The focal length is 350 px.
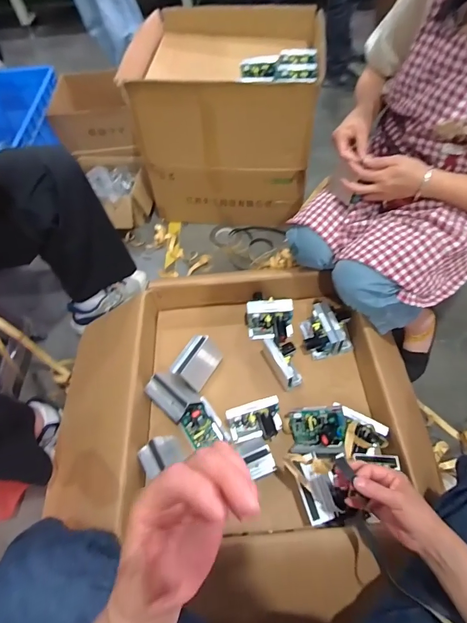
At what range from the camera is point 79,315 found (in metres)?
1.097

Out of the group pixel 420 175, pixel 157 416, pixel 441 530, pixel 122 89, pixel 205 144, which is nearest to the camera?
pixel 441 530

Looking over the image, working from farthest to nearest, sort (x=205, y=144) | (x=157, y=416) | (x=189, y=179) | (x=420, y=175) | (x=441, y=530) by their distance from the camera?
1. (x=189, y=179)
2. (x=205, y=144)
3. (x=157, y=416)
4. (x=420, y=175)
5. (x=441, y=530)

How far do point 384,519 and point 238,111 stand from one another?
1.043m

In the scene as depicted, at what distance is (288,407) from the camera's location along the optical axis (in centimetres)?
80.9

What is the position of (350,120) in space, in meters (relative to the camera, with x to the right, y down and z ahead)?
(0.236, -0.385, 0.712)

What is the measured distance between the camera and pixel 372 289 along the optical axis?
71.8 centimetres

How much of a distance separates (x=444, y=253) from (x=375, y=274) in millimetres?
130

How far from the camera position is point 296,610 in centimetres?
60.2

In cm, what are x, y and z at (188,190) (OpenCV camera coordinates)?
(-16.0, -43.0, 126.0)

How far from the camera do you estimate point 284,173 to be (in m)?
1.151

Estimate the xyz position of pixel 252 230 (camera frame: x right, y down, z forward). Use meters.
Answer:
(0.073, -0.306, 1.341)

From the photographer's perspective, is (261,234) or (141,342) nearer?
(141,342)

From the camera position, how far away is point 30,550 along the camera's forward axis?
44.1 cm

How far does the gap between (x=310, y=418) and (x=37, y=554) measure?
1.650ft

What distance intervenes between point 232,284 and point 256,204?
46.0 centimetres

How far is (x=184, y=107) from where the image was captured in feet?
3.395

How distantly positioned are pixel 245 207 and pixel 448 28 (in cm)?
76.0

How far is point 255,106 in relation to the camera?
40.00 inches

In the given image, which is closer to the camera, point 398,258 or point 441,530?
point 441,530

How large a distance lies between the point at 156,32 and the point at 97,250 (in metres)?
0.884

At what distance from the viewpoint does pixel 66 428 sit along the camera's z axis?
2.698 ft

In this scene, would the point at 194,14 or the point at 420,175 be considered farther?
the point at 194,14
